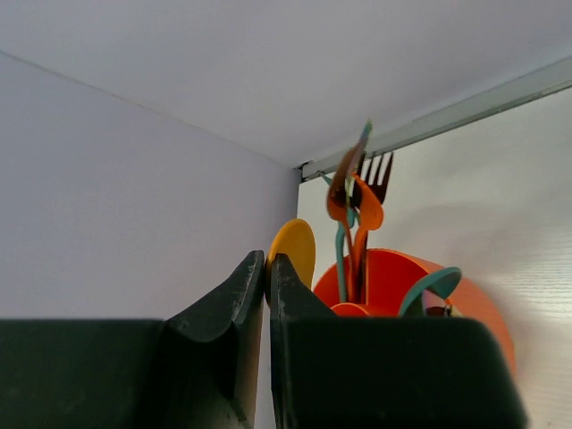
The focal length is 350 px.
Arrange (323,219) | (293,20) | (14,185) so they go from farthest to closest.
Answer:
(323,219), (14,185), (293,20)

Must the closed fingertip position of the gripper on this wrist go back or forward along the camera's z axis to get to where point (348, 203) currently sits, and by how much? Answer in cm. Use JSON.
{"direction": "forward", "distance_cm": 8.4}

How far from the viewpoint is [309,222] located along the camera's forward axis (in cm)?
48.0

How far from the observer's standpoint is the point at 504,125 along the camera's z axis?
304mm

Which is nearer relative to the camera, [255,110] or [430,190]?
[430,190]

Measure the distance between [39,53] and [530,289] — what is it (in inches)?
18.93

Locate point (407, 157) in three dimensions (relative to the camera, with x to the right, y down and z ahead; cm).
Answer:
(13.5, -6.7, 37.8)

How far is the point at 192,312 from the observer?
0.274ft

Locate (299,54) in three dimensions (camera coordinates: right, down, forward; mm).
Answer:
(15, -148, 311)

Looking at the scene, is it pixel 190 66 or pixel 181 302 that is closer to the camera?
pixel 190 66

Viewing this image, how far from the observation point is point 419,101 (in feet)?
1.178

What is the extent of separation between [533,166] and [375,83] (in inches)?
6.14

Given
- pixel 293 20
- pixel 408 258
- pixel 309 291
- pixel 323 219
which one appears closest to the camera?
pixel 309 291

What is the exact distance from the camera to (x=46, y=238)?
1.134 feet

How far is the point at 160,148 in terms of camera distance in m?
0.431

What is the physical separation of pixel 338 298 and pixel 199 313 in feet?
0.765

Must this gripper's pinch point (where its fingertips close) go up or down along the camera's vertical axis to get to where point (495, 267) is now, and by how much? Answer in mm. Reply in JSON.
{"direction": "down", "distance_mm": 22}

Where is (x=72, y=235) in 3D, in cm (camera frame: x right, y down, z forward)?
(-21.8, 1.6, 36.0)

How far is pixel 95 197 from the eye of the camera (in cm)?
37.9

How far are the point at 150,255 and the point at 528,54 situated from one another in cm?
41.6

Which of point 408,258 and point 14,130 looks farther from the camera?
point 14,130

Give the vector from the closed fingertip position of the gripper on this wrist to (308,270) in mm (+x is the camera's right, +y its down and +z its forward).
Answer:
(17, 5, 5)

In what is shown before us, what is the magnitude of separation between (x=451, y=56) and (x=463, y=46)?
1.3 cm

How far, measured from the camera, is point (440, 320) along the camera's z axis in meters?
0.034

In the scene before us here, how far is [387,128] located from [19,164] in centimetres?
39.5

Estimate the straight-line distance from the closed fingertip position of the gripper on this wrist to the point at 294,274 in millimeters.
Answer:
38

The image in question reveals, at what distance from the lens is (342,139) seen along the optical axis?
1.492ft
